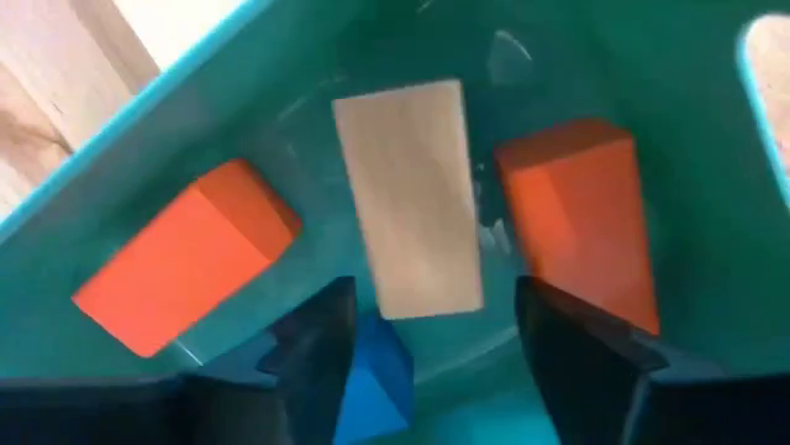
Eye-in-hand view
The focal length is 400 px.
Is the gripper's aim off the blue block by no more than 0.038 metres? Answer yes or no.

No.

